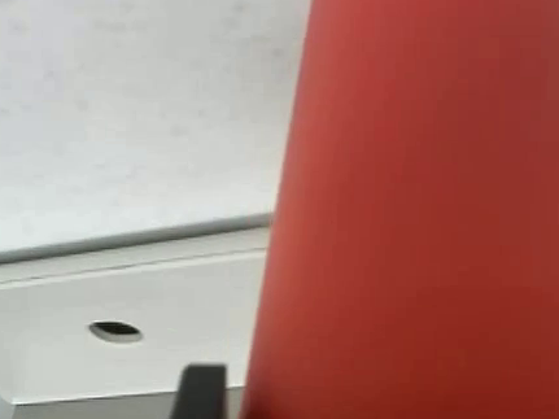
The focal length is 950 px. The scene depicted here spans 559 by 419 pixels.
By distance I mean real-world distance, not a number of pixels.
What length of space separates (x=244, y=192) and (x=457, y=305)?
17.9cm

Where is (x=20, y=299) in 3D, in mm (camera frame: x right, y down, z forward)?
(-94, 33, 346)

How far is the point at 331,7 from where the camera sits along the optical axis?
0.202m

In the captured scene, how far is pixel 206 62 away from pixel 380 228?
0.408 feet

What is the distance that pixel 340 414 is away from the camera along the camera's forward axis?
13.3 centimetres

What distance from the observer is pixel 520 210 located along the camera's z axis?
0.490 ft

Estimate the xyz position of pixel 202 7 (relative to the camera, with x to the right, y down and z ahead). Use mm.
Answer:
(-19, -50, 246)

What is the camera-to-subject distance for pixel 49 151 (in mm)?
305

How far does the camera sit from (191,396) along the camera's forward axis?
142 millimetres

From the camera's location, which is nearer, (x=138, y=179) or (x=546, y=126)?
(x=546, y=126)

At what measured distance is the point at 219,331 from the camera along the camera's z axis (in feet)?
1.158

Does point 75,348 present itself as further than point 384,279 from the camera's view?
Yes

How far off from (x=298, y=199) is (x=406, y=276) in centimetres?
3.3

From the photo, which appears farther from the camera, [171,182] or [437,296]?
[171,182]

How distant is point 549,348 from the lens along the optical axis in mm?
134

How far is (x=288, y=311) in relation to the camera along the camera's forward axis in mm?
153

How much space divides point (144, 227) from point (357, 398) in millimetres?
213

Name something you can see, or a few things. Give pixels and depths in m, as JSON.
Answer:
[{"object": "cup", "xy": [467, 219], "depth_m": 0.148}]
